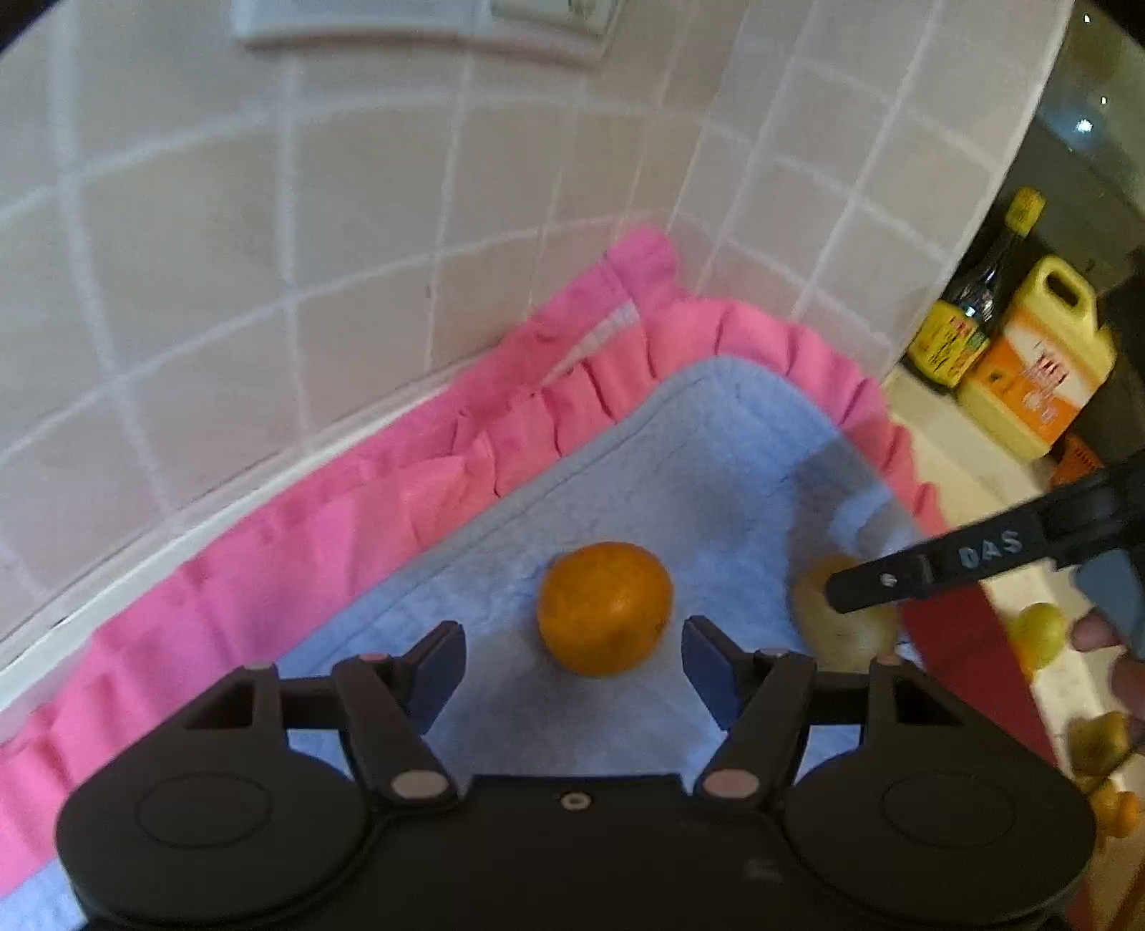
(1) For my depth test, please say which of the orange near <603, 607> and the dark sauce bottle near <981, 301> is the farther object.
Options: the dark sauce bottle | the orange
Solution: the dark sauce bottle
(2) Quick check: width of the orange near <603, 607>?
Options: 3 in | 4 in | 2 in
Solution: 2 in
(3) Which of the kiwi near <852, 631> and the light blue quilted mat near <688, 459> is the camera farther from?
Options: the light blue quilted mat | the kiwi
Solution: the light blue quilted mat
